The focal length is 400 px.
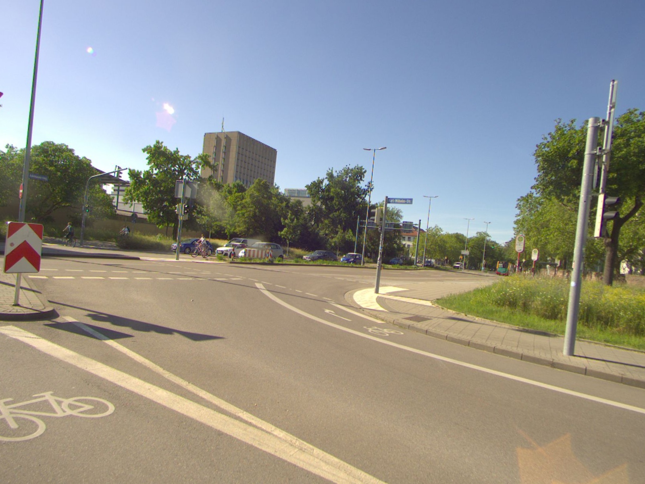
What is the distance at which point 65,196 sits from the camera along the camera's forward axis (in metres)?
32.2

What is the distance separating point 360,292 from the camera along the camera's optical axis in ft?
49.4

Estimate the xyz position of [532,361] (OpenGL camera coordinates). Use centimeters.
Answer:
(401, -222, -776)

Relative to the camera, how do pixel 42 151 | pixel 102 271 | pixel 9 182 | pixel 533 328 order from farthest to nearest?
pixel 42 151
pixel 9 182
pixel 102 271
pixel 533 328

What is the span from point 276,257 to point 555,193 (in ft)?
65.9

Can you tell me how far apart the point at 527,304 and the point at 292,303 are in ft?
24.0

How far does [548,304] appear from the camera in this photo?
38.8 feet

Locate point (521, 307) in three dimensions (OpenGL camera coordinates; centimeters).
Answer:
(599, -192, -1232)

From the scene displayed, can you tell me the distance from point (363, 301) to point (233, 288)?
4.21 meters

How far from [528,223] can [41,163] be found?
198 feet

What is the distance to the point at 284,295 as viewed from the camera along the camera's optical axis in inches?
483

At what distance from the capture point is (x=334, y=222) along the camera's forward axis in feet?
263

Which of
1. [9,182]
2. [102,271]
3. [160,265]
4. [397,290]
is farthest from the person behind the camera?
[9,182]

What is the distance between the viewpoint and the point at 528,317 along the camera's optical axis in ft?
37.7

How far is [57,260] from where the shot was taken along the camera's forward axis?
50.1 ft

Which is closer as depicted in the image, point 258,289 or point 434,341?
point 434,341

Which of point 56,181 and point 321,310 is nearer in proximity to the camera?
point 321,310

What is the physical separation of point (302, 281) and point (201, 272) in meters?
4.32

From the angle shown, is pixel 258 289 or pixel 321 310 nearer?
pixel 321 310

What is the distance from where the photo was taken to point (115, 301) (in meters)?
7.97

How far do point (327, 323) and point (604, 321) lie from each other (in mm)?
7898

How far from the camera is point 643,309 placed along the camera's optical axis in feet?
36.0

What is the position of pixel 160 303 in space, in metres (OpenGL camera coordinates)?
(-3.57, -1.29, -8.56)
